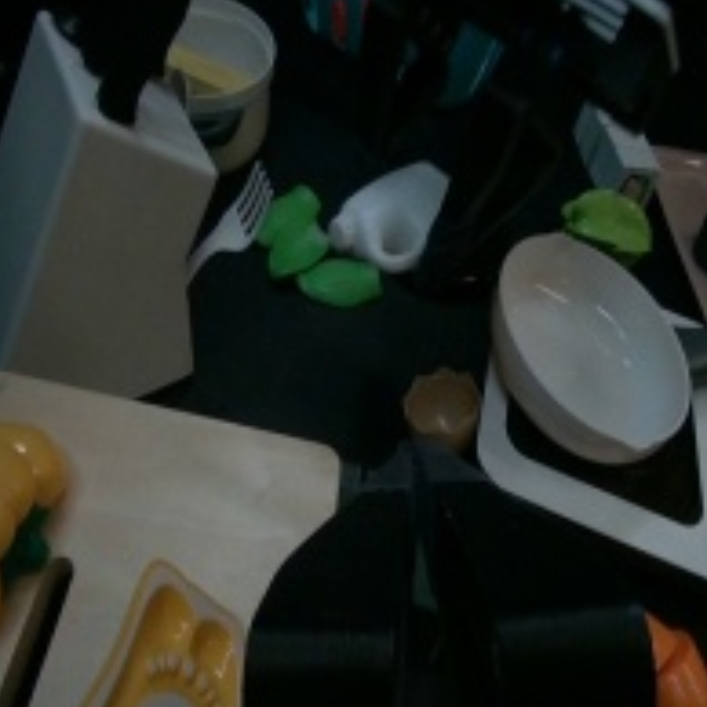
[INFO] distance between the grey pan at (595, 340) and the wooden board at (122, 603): 26.9 centimeters
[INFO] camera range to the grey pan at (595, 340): 32.7 centimeters
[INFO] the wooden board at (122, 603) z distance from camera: 16.8 centimeters
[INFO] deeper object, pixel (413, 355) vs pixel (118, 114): pixel (413, 355)
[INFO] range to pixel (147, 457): 19.0 centimeters
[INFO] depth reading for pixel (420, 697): 26.5 centimeters
